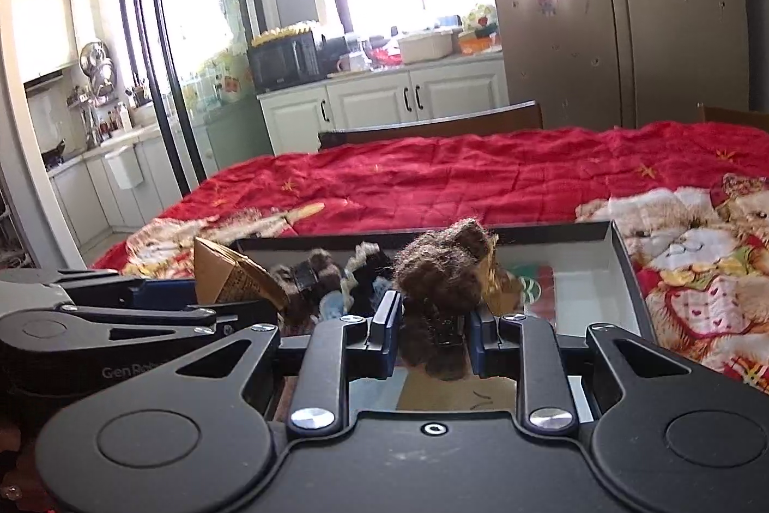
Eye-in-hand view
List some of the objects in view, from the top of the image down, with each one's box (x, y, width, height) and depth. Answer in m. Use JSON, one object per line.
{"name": "black microwave", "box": [248, 32, 78, 61], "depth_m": 1.967}
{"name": "orange basket", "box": [459, 38, 33, 17], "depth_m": 1.836}
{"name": "white mug", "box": [337, 51, 33, 21], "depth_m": 1.970}
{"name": "white cabinet", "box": [410, 60, 98, 60], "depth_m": 1.789}
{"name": "white cabinet", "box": [327, 73, 90, 56], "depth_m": 1.907}
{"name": "white cabinet", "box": [261, 86, 74, 69], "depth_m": 2.077}
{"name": "wooden chair", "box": [319, 101, 224, 49], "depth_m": 0.705}
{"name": "white cabinet", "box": [136, 137, 46, 75], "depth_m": 2.252}
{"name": "white cabinet", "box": [132, 144, 32, 80], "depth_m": 2.471}
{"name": "white cabinet", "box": [86, 157, 39, 71], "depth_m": 2.607}
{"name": "white cabinet", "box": [98, 157, 46, 73], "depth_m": 2.662}
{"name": "black shallow box", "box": [232, 222, 423, 119], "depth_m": 0.271}
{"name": "brown cardboard piece", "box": [193, 238, 93, 73], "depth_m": 0.183}
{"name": "brown cardboard piece", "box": [396, 369, 120, 43], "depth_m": 0.204}

